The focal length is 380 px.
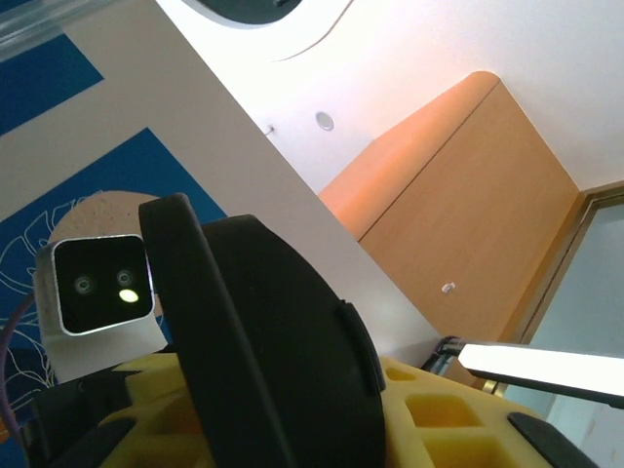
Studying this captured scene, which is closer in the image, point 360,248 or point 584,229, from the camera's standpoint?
point 360,248

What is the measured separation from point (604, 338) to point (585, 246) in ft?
1.286

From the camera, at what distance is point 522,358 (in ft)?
2.244

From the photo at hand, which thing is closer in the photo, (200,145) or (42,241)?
(42,241)

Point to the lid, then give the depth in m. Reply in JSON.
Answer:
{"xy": [263, 331], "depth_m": 0.067}

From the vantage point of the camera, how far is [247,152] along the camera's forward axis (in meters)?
0.801

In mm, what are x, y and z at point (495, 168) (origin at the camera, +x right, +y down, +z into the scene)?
(666, -237, 1387)

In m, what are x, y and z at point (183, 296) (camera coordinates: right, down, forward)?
(-0.022, 0.011, 0.067)

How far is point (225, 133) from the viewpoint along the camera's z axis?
0.789 m

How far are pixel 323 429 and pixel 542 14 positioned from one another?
154.1 cm

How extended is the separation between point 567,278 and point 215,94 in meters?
1.291

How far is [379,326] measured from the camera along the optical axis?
866mm

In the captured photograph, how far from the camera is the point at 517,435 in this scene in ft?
0.187

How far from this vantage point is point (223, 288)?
0.068 metres

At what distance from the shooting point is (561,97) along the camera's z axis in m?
1.346

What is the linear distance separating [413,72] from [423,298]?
1.032m

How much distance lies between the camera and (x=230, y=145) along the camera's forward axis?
78.9cm
